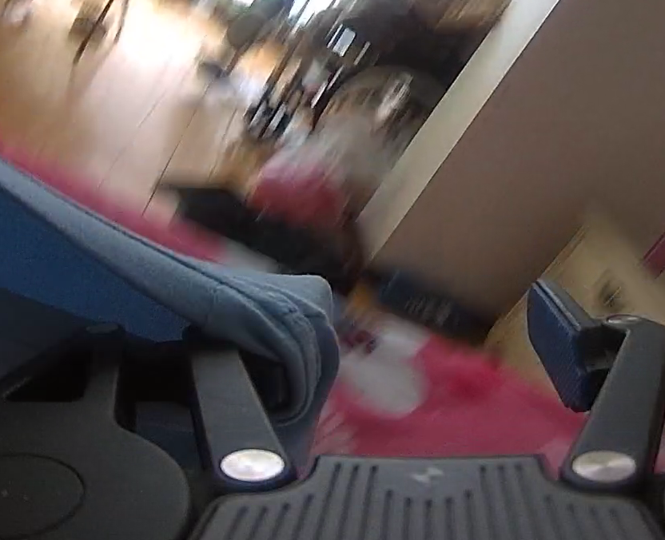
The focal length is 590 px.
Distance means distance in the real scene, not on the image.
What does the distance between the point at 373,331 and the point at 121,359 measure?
1.661 ft

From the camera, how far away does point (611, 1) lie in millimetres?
1268

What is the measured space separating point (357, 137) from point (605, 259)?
0.80m

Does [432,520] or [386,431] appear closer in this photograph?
[432,520]

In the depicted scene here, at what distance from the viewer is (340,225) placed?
66.29 inches

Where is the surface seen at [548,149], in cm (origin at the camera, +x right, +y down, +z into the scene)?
(55.4, -30.4, 144.1)

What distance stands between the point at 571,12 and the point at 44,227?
148.3cm

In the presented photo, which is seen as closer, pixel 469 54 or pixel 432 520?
pixel 432 520

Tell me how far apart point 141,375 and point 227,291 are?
0.80 inches

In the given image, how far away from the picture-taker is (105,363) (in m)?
0.08

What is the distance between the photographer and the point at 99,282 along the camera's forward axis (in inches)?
3.74

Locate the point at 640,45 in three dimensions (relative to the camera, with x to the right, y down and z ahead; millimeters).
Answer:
(795, -571, 1318)

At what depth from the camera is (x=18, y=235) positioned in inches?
3.68

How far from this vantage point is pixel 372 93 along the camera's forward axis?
1734mm

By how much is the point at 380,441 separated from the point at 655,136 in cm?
137.5

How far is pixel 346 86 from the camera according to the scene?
176.9 centimetres

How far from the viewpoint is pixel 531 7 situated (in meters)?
1.37

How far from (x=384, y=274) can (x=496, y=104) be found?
0.53 m

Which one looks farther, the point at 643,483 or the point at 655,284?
the point at 655,284

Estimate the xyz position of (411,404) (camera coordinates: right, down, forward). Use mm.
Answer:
(67, 121, 521)

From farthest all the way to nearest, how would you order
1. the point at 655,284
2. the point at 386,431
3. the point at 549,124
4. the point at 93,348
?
the point at 549,124
the point at 655,284
the point at 386,431
the point at 93,348

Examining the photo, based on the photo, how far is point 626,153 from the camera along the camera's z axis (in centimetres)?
144.5

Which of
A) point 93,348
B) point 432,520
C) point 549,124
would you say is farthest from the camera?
point 549,124
